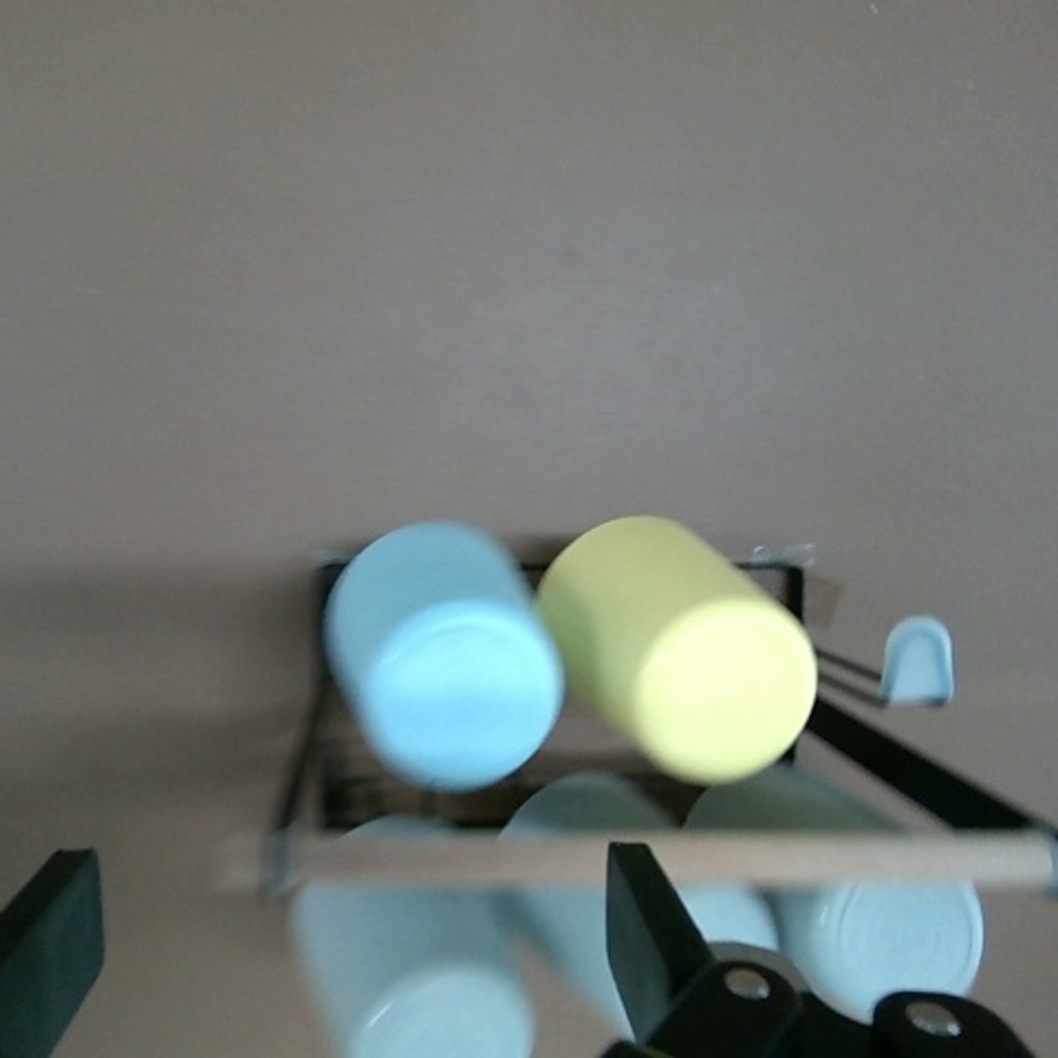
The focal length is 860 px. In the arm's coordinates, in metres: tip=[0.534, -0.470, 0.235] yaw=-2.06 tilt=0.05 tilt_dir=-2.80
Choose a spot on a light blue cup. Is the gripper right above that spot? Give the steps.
Light blue cup: at (446, 666)
Going straight down, the gripper lands at: (365, 726)
Gap right in the picture ≈ 0.024 m
Gap up in the picture ≈ 0.017 m
Picture right, in the arm's axes = (cos(yaw), sin(yaw)) = (cos(-2.06), sin(-2.06)) = (-0.470, -0.883)
Picture up, in the arm's axes = (-sin(yaw), cos(yaw)) = (0.883, -0.470)
Move = gap right × picture right + gap up × picture up = 0.024 × (-0.470, -0.883) + 0.017 × (0.883, -0.470) = (0.004, -0.029) m
Target = tip + move = (0.534, -0.470) + (0.004, -0.029) = (0.538, -0.499) m
Distance to move = √(0.004² + (-0.029)²) = 0.029 m
Lined up (within 0.02 m)? 0.029 ≥ 0.02, so no
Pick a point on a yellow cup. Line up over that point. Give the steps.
Yellow cup: at (682, 651)
Going straight down, the gripper lands at: (365, 726)
Gap right in the picture ≈ 0.089 m
Gap up in the picture ≈ 0.019 m
Picture right, in the arm's axes = (cos(yaw), sin(yaw)) = (cos(-2.06), sin(-2.06)) = (-0.470, -0.883)
Picture up, in the arm's axes = (-sin(yaw), cos(yaw)) = (0.883, -0.470)
Move = gap right × picture right + gap up × picture up = 0.089 × (-0.470, -0.883) + 0.019 × (0.883, -0.470) = (-0.025, -0.088) m
Target = tip + move = (0.534, -0.470) + (-0.025, -0.088) = (0.509, -0.558) m
Distance to move = √((-0.025)² + (-0.088)²) = 0.091 m
Lined up before moving (within 0.02 m)? 0.091 ≥ 0.02, so no
